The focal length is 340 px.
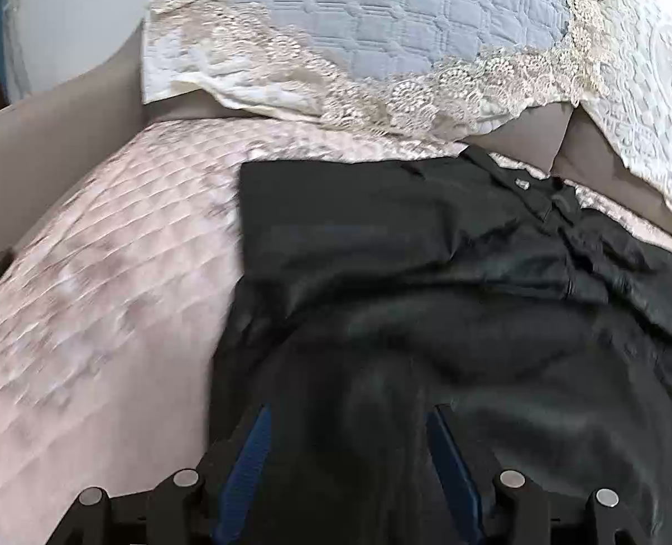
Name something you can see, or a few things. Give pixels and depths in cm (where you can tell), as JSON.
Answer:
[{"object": "small button", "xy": [522, 183], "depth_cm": 39.3}, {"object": "large black garment", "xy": [463, 273], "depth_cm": 22.3}, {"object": "pink quilted cover", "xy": [90, 302], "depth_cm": 18.0}, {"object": "lace-edged pale blue pillow", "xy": [380, 12]}]

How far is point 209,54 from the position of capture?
0.41 m

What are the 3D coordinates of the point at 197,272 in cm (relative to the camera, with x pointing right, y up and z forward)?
(-8.9, 0.2, 21.1)

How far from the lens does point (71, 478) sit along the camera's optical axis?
0.10 meters

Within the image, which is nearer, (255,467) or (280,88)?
(255,467)

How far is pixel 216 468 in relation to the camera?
0.07m

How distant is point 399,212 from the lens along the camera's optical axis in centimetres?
25.3

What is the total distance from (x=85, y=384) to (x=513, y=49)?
598 millimetres

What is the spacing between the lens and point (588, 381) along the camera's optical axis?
0.17 metres

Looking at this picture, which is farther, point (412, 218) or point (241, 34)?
point (241, 34)

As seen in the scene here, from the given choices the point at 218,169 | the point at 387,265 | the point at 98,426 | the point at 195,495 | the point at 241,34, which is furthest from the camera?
the point at 241,34

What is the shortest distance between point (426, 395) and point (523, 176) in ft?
1.30

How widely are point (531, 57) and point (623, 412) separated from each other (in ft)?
1.60

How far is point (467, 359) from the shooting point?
17.4cm

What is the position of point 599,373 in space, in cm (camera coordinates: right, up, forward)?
(17.6, -6.0, 17.1)

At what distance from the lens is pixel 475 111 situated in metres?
0.42

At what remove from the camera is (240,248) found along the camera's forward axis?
23.2 centimetres

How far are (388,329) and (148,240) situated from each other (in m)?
0.18
